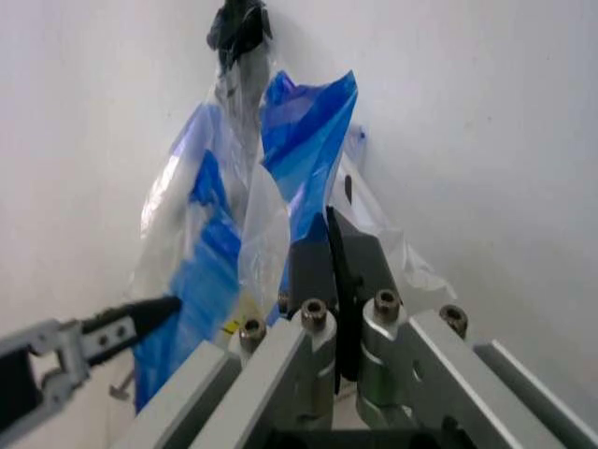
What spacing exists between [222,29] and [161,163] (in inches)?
7.50

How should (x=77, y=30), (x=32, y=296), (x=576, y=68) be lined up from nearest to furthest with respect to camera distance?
(x=576, y=68) < (x=77, y=30) < (x=32, y=296)

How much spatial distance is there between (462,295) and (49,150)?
62.5cm

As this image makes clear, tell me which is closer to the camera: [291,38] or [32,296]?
[291,38]

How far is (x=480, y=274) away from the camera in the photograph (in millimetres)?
353

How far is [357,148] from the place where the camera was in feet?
1.116

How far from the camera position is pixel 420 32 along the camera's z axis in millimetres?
319

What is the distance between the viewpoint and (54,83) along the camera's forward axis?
453 millimetres

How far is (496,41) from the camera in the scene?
0.303 meters

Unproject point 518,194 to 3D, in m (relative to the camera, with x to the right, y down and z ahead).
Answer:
(0.242, -0.028, 0.327)

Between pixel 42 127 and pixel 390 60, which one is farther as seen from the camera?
pixel 42 127

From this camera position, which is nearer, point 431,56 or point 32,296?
point 431,56

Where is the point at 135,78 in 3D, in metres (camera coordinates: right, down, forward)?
(-0.219, -0.155, 0.417)

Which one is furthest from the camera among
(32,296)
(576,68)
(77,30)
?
(32,296)

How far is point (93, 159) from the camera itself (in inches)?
18.44

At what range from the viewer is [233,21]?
0.315 m

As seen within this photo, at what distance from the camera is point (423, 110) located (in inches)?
13.16

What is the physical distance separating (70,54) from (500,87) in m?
0.553

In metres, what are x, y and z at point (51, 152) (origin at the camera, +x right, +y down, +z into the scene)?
(-0.390, -0.092, 0.485)

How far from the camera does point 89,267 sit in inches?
20.83

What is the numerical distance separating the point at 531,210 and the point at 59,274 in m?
0.725

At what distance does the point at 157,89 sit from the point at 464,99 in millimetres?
381

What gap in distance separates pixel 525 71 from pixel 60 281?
2.410 feet
